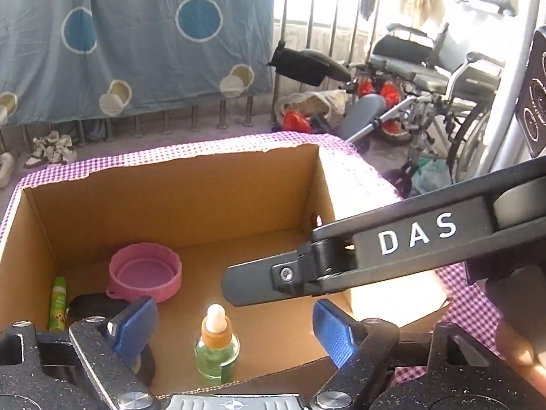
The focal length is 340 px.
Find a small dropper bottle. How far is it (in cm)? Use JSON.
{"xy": [217, 346], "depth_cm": 20.3}
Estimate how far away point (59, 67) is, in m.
1.146
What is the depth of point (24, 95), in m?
1.156
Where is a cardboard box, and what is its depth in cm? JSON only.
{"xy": [223, 211], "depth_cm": 33.9}
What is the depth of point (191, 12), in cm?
118.4
